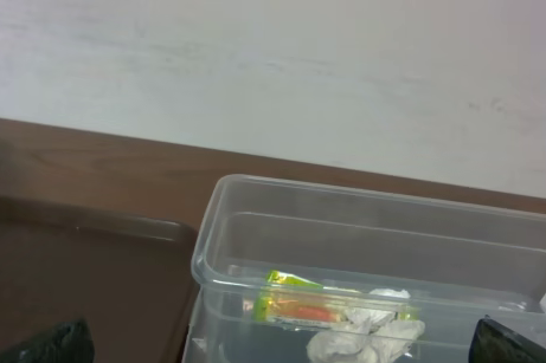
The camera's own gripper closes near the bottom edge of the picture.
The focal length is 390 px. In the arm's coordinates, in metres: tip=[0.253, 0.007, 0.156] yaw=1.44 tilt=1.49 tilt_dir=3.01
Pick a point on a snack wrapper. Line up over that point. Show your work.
Snack wrapper: at (303, 310)
Where the gripper would land: below the image
Offset right in the image ≈ 0.026 m
Offset up in the image ≈ 0.112 m
Image right, in the arm's axes = (cos(yaw), sin(yaw)) = (cos(1.44), sin(1.44)) = (0.130, 0.991)
Image up, in the arm's axes = (-sin(yaw), cos(yaw)) = (-0.991, 0.130)
Move = offset right * image right + offset up * image up = 0.026 * (0.130, 0.991) + 0.112 * (-0.991, 0.130) = (-0.108, 0.040) m
Goal = tip + move = (0.253, 0.007) + (-0.108, 0.040) = (0.145, 0.047) m
Distance to move = sqrt((-0.108)^2 + 0.040^2) = 0.115 m
Lined up before the move (within 0.02 m)? 0.115 >= 0.02, so no
